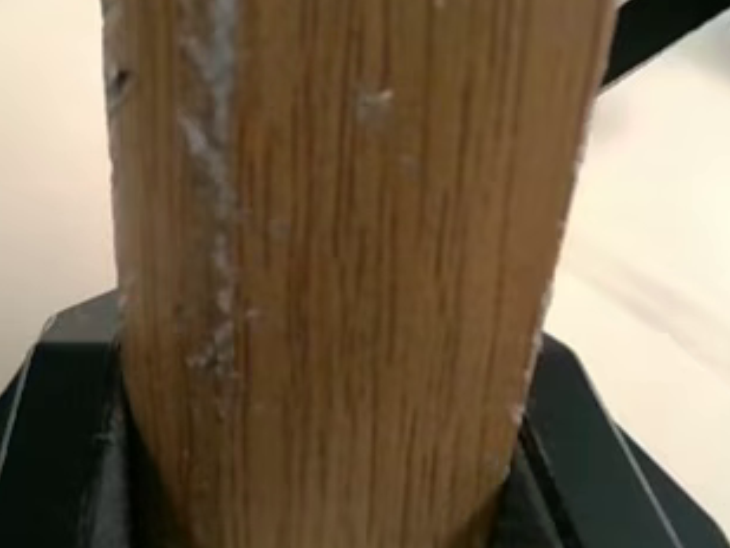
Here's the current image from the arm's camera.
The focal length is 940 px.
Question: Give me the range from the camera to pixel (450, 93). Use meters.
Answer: roughly 0.059m

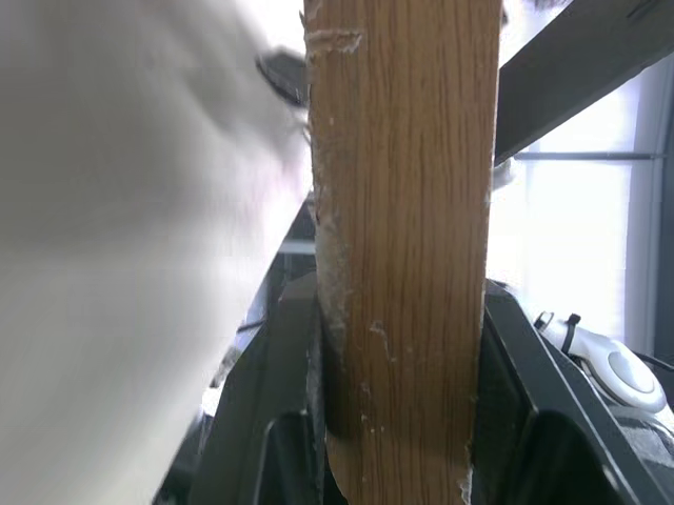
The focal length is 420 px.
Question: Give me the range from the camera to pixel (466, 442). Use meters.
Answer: roughly 0.070m

